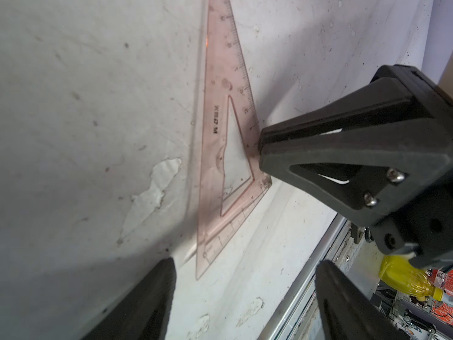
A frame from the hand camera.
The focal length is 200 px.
For the TCP to aim directly at the pinkish triangular set square at (210, 134), the required in-plane correction is 0.018 m to the left and 0.052 m up.
Looking through the camera, the pinkish triangular set square at (210, 134) is about 0.097 m away.
